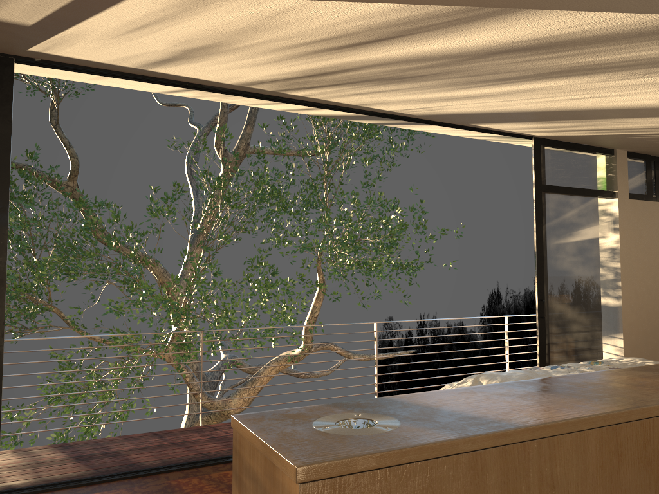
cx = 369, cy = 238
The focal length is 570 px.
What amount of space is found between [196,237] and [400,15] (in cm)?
1137

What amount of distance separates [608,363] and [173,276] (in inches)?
193

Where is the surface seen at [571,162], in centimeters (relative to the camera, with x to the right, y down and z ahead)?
(192, -72, 541)

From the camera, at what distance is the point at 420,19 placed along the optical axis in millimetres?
2117

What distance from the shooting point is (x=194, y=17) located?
2.30m

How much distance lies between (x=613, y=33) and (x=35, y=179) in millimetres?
8436

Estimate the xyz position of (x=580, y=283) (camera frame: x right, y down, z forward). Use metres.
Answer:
(1.99, 0.43, 5.37)

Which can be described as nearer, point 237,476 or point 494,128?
point 237,476

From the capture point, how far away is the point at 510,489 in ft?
2.81

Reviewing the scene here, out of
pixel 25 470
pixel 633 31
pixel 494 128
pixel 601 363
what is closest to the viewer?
pixel 633 31

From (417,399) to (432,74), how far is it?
226 centimetres

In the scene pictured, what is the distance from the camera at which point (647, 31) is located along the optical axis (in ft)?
6.76

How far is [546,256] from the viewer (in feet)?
17.0

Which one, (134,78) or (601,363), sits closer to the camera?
(134,78)

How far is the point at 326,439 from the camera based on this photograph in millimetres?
820

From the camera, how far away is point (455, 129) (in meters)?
5.15

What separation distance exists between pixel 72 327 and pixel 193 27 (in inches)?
354

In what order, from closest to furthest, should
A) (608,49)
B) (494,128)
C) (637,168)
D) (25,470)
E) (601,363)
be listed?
(608,49), (25,470), (601,363), (494,128), (637,168)

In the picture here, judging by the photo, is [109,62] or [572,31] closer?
[572,31]

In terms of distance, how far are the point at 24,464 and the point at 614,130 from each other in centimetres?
482

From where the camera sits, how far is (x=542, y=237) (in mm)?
5171

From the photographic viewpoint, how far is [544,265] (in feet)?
16.9

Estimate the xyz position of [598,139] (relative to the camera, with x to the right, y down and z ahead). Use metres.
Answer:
(2.04, -0.88, 5.05)
